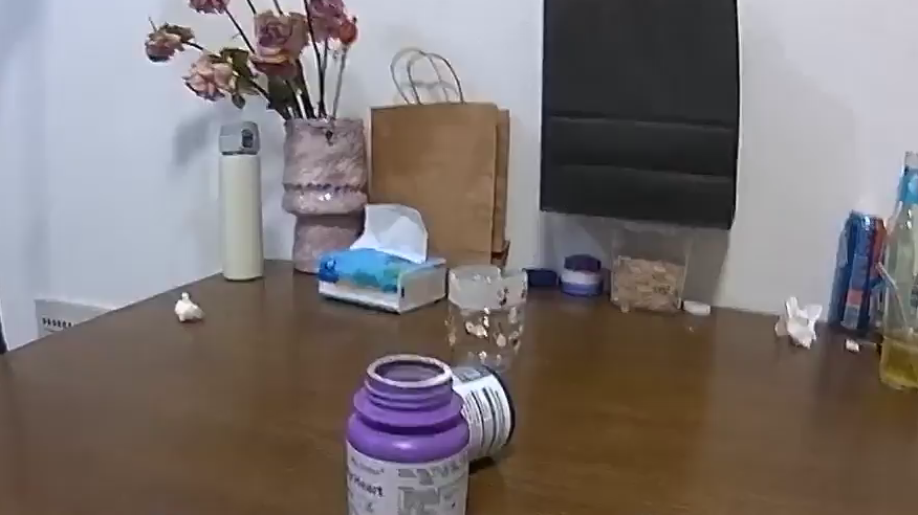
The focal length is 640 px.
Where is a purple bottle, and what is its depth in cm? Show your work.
Location: (408, 431)
Edges: (347, 460), (466, 460)
Apparent span = 466 - 347 = 119 px
Actual span ≈ 5.9 cm
Distance = focal length · actual span / apparent span = 640 · 5.9 / 119 = 31.7 cm
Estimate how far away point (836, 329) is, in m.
0.737
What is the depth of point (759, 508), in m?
0.363
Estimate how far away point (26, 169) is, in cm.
132.4
